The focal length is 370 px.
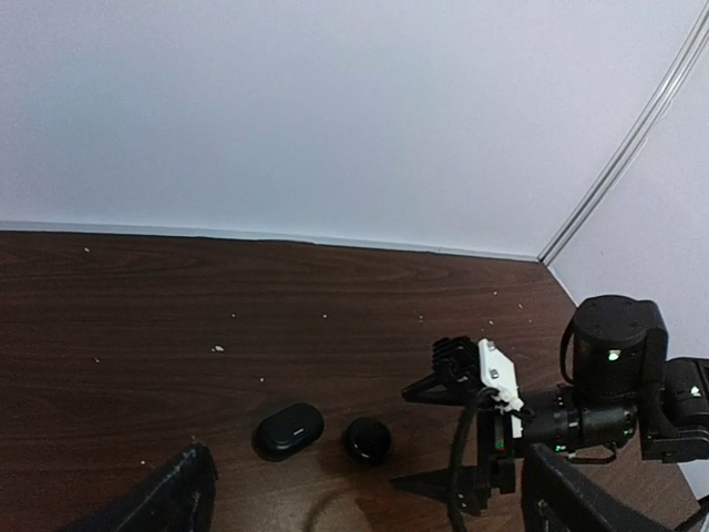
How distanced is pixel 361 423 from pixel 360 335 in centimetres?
13.0

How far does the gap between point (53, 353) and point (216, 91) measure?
32.9cm

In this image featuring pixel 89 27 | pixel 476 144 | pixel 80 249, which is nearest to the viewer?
pixel 89 27

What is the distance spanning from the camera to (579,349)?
0.226 m

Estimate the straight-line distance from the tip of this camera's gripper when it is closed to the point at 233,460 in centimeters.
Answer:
24.7

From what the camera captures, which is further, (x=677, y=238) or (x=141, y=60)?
(x=677, y=238)

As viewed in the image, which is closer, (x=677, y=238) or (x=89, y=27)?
(x=89, y=27)

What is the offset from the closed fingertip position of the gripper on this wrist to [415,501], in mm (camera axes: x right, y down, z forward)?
(49, 164, 223)

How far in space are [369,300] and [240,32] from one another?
0.371 meters

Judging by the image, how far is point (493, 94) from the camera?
19.39 inches

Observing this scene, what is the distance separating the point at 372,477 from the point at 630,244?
736 mm

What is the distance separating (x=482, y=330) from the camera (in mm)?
551

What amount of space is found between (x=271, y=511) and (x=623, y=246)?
833 millimetres

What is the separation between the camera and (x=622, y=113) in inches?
23.61

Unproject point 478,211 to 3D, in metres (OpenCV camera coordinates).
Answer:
(0.214, -0.125, 0.671)

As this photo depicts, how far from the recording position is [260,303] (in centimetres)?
42.6

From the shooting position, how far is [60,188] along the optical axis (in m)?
0.356

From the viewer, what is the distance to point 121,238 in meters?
0.403

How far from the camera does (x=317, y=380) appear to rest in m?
0.380

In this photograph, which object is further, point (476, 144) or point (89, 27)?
point (476, 144)

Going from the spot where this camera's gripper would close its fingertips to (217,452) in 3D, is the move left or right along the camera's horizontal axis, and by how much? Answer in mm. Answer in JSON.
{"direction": "left", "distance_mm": 128}

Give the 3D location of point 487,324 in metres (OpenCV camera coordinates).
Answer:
(0.197, 0.074, 0.568)

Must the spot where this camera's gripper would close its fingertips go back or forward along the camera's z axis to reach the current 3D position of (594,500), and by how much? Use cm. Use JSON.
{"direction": "back", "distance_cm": 3.4}

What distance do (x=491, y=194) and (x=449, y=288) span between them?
0.671 feet

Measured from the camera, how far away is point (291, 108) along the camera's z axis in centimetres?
41.8

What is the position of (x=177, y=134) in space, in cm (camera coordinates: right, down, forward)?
(-22.2, -17.0, 38.5)

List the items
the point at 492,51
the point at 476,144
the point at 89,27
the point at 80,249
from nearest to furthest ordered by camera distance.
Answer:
the point at 89,27, the point at 80,249, the point at 492,51, the point at 476,144
